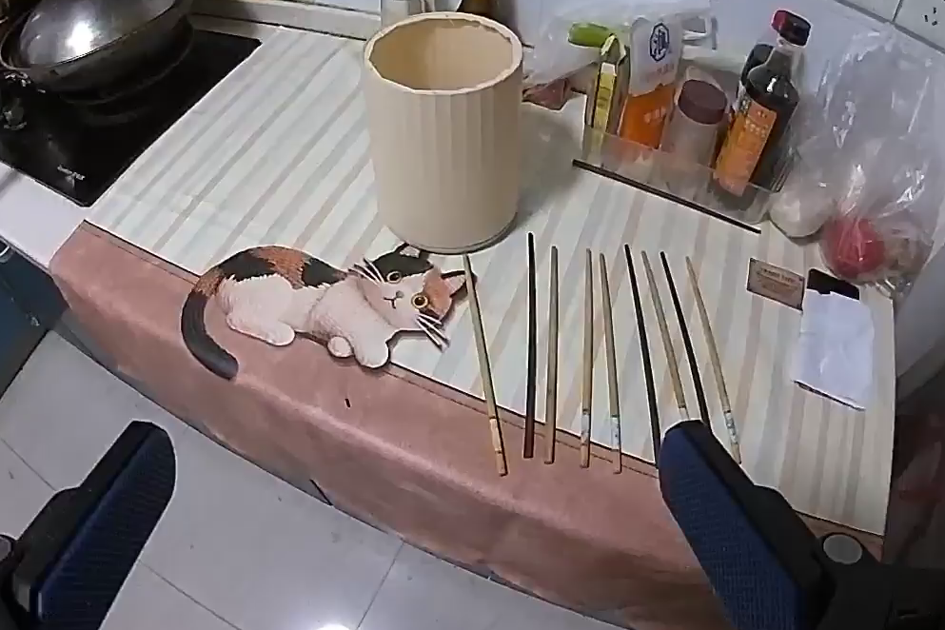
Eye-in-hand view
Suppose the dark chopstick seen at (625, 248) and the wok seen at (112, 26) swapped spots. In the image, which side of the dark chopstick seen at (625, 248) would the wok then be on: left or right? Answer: Right
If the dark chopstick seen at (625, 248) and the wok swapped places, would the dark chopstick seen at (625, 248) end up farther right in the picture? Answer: No
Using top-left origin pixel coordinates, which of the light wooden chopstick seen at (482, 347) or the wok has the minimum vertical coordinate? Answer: The wok
